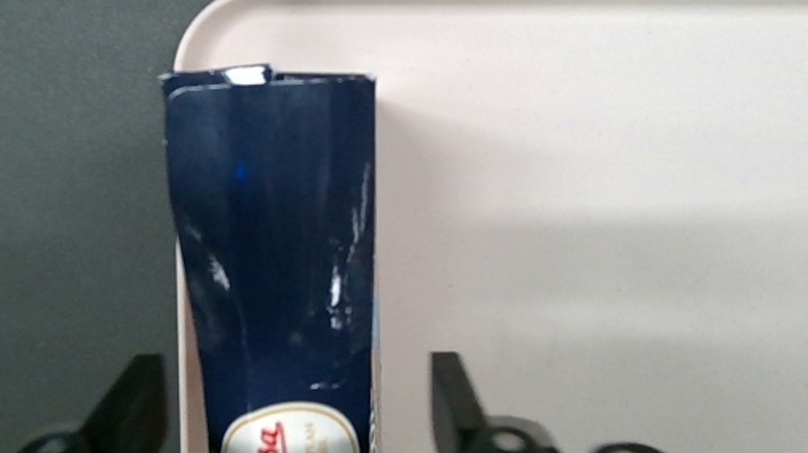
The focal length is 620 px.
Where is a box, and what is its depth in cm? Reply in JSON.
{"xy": [277, 256], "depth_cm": 13.1}
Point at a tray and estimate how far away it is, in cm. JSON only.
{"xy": [620, 177], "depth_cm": 19.3}
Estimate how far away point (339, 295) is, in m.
0.136
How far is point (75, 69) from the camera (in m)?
0.207
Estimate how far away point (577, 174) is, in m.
0.193
